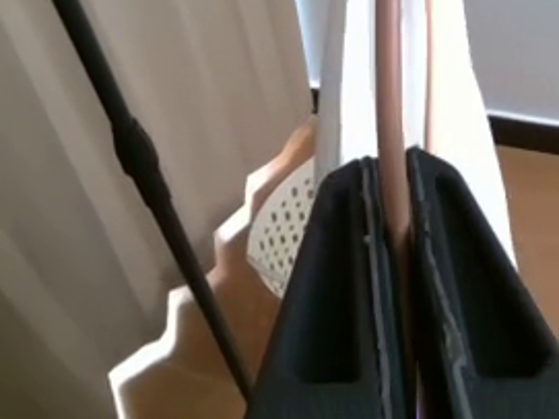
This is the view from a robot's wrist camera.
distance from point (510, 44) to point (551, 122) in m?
0.22
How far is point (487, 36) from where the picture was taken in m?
1.33
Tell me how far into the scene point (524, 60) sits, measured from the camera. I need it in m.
1.33
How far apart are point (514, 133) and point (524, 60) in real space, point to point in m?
0.21
